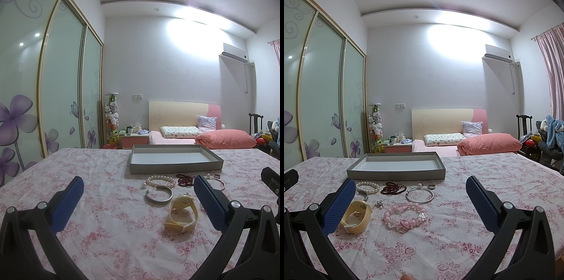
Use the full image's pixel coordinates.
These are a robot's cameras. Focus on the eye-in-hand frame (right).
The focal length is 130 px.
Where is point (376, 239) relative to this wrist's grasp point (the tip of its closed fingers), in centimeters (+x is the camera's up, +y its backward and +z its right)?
(-13.5, -4.0, -6.5)

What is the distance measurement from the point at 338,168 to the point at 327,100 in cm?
117.7

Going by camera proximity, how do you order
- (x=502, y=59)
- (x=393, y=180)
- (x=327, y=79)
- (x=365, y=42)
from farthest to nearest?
1. (x=502, y=59)
2. (x=365, y=42)
3. (x=327, y=79)
4. (x=393, y=180)

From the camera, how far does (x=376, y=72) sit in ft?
7.353

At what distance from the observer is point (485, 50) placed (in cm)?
210.7

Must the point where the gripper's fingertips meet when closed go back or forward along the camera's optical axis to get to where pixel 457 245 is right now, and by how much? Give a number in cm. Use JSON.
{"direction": "forward", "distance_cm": 3.0}

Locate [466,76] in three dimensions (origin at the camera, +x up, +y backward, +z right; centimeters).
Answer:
(126.4, -233.8, 87.6)

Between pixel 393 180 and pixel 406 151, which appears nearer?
pixel 393 180

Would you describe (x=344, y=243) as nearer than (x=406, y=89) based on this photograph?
Yes

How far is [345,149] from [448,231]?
177.4 centimetres

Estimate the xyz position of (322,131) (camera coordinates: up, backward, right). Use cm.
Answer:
(9.0, -111.4, -107.9)

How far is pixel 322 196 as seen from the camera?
0.866 ft

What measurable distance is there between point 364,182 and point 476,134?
2219mm

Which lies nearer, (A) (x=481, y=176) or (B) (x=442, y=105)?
(A) (x=481, y=176)

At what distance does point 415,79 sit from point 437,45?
923 mm

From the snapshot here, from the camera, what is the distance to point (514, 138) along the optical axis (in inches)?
50.56

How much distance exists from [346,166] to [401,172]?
28.3 cm

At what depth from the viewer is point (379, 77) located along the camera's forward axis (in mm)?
2263

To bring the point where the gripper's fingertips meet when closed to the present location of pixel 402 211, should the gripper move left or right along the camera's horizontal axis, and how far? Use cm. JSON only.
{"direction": "left", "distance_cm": 3.3}

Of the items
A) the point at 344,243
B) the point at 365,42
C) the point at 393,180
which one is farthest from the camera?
the point at 365,42

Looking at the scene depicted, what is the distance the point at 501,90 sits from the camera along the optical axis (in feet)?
7.913

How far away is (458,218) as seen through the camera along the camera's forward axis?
0.228 meters

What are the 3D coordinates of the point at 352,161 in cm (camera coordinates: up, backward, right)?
(-10.4, -57.3, -34.3)

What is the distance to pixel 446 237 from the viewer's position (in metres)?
0.181

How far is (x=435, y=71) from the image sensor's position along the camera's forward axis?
2.303 meters

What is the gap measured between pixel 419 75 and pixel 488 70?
1.509 m

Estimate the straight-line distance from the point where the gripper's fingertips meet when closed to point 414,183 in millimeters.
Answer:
269
